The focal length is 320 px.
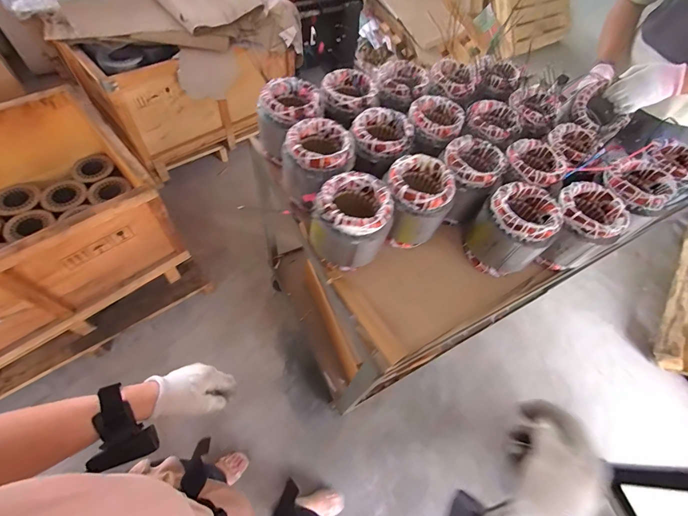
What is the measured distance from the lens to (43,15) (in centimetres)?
135.8

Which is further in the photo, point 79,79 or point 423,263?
point 79,79

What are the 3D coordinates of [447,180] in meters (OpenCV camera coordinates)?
(0.210, -0.157, 0.656)

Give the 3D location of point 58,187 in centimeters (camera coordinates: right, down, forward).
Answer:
(-113.7, -27.9, 128.2)

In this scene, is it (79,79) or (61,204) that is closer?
(61,204)

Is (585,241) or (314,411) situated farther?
(314,411)

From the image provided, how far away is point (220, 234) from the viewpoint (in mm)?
1624

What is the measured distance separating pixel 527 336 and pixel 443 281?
1236mm

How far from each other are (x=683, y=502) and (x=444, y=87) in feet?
5.974

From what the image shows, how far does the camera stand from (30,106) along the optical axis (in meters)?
1.147

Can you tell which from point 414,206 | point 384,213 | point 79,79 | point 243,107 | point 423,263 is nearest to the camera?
point 384,213

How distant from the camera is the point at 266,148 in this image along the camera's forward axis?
2.712ft

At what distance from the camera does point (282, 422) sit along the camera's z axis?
1.323 m

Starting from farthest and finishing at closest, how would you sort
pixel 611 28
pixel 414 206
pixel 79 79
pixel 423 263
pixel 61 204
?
pixel 79 79
pixel 61 204
pixel 611 28
pixel 423 263
pixel 414 206

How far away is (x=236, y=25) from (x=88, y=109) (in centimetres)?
69.8

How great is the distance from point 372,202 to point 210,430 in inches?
46.94

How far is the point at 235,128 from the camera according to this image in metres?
1.784

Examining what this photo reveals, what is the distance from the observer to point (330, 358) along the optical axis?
49.61 inches

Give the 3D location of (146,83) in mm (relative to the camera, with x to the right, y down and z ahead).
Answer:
(-826, -729, 1349)

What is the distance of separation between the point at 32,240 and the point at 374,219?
912mm

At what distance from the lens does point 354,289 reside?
0.662m

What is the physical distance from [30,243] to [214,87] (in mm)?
1015

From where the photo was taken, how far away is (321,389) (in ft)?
4.507
